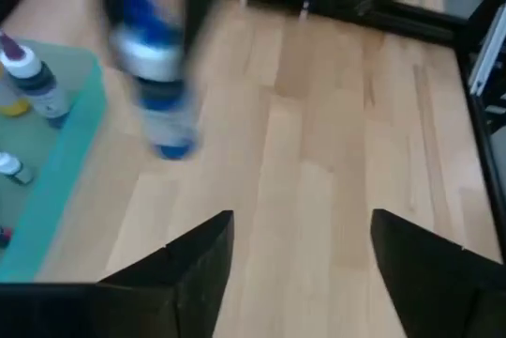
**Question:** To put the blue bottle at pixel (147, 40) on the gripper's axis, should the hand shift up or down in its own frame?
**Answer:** up

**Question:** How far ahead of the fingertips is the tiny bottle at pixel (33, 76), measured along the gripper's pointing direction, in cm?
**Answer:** 21.1 cm

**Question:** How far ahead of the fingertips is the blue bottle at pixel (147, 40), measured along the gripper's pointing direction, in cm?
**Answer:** 5.6 cm

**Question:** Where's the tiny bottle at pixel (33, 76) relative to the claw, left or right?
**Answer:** left

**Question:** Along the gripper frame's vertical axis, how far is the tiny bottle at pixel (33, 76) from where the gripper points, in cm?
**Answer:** 4.3 cm up

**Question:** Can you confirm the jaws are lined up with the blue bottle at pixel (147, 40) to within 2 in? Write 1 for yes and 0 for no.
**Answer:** 0

